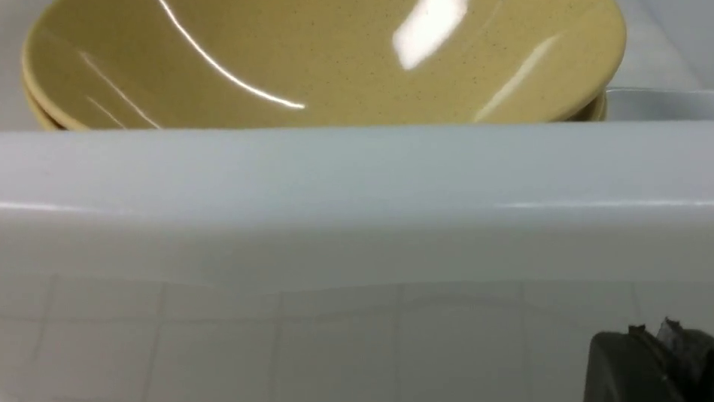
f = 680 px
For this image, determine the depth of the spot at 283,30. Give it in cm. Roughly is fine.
~34 centimeters

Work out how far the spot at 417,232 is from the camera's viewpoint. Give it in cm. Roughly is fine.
~12 centimeters

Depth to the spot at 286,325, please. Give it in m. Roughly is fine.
~0.17 meters

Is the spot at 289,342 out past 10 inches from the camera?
no

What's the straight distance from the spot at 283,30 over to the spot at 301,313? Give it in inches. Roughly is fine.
~8 inches

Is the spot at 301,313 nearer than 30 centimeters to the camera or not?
yes

